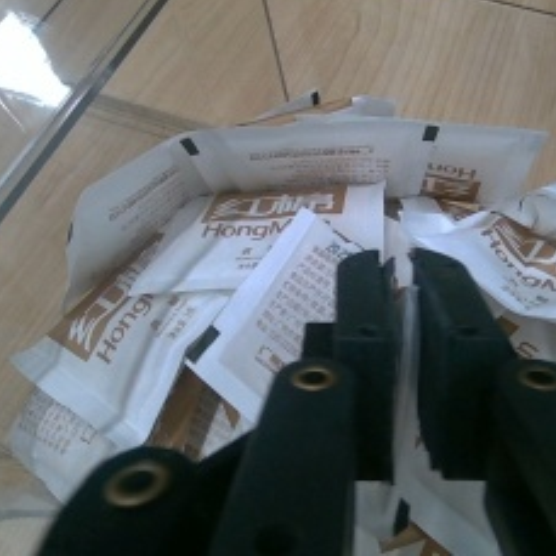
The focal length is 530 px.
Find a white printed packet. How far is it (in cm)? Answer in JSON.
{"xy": [282, 299], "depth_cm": 12.6}
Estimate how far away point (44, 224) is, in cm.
22.2
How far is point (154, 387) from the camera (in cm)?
13.1
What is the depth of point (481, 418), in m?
0.075
